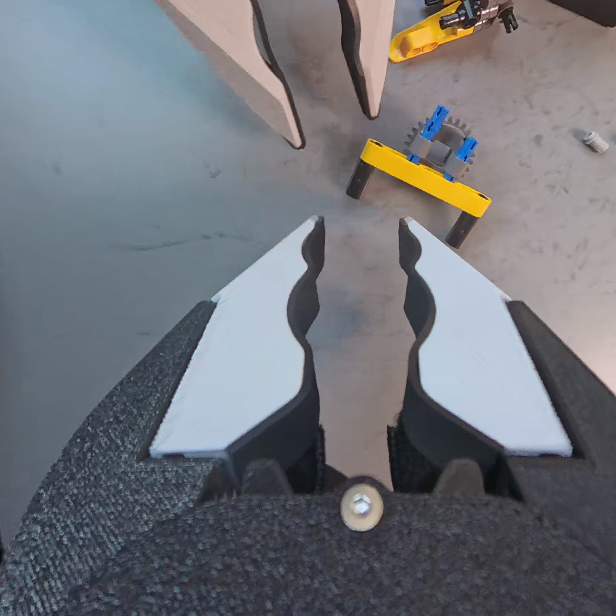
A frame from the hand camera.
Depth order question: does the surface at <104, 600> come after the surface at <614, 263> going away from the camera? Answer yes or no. No
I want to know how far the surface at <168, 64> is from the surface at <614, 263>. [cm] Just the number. 21.6
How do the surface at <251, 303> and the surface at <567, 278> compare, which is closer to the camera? surface at <251, 303>
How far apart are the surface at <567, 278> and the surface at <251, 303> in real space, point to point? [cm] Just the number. 14.4
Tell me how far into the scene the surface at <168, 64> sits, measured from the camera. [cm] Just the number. 16.2
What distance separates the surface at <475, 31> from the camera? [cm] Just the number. 14.9
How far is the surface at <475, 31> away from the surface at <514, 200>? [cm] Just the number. 7.8
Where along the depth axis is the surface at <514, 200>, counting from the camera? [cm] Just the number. 15.5
